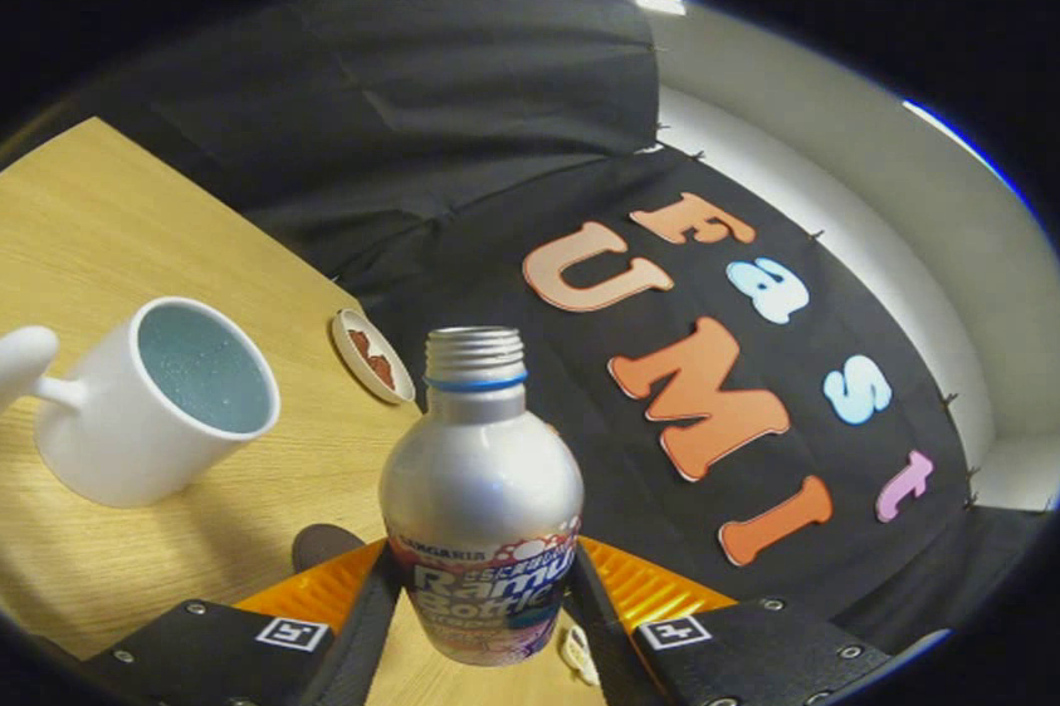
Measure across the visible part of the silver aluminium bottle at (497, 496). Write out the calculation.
Physical size ≈ 6.0 cm
Edges: (380, 496), (582, 496)
Size in pixels = 582 − 380 = 202 px
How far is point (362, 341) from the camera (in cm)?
65.1
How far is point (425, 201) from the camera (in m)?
0.863
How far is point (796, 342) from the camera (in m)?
0.720
